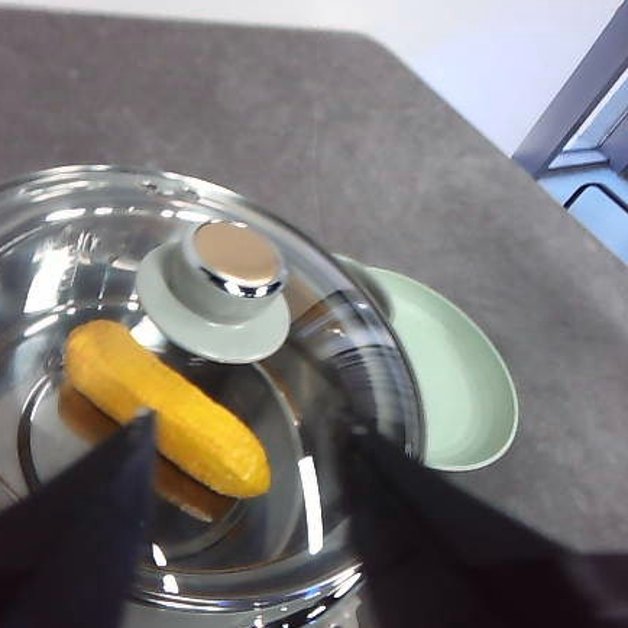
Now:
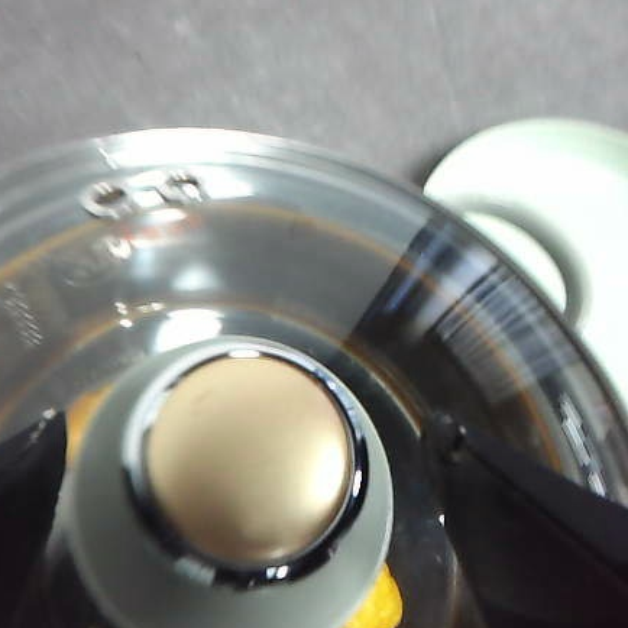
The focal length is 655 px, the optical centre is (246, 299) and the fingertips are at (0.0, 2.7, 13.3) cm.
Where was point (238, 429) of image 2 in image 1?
[235, 241]
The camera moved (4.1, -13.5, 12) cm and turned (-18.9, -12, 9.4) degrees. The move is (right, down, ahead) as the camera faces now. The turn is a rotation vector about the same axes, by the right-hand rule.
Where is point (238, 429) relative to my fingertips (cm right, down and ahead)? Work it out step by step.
Match in image 1: (235, 241)
Lens distortion: small
Without the rotation = (235, 241) rotated by (18.9, 12, -9.4) degrees = (350, -4)
Shift in y = -4 - 429 = -433 px
Pixels from centre = -4 - 299 = -303 px
Depth = (focal length * move down - pixels from centre * move ahead) / shift = (655 * (-13.5) - (-303) * 12) / (-433) = (-8842.5 - (-3636)) / (-433) = -5206.5 / (-433) = 12.0 cm
Right of the camera = (x - centre x) * depth / focal length = (238 - 246) * 12.0 / 655 = -0.1 cm
Down from the camera = (y - centre y) * depth / focal length = (429 - 299) * 12.0 / 655 = 2.4 cm
Offset = (right, down, depth) - fingertips = (-0.1, 2.4, 12.0) - (0.0, 2.7, 13.3) = (-0.1, -0.3, -1.3) cm
Would closing now pinch that exact spot? yes
